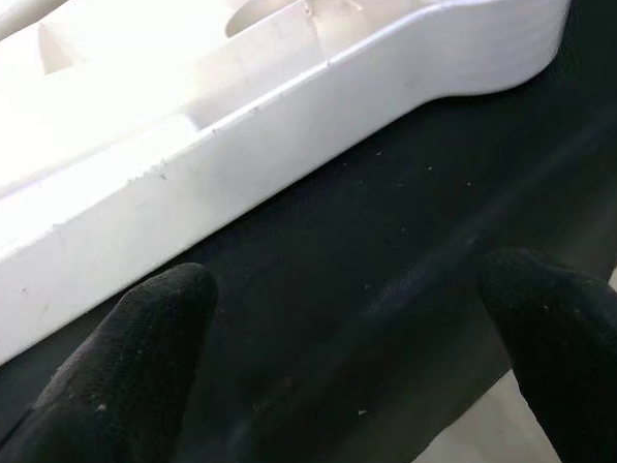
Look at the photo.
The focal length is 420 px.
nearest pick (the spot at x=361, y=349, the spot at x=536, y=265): The spot at x=536, y=265.
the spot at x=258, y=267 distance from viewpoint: 170 mm.
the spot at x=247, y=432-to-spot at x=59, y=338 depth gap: 32 mm.
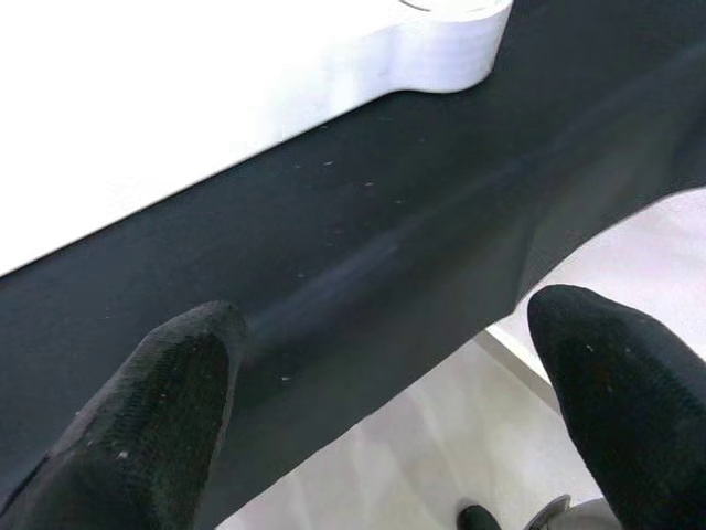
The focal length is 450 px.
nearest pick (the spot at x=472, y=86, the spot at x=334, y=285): The spot at x=334, y=285.
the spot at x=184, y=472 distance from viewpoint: 68 mm.
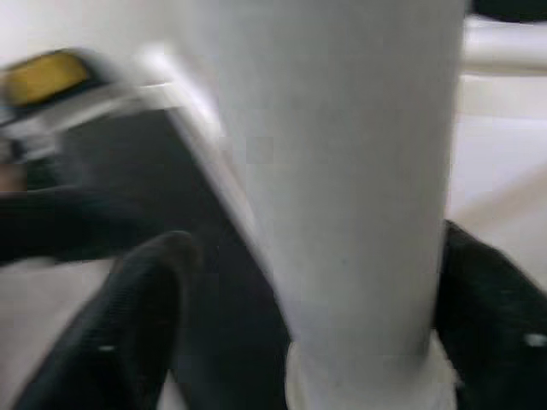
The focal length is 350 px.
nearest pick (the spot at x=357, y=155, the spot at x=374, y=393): The spot at x=357, y=155.
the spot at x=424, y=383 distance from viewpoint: 79 mm.
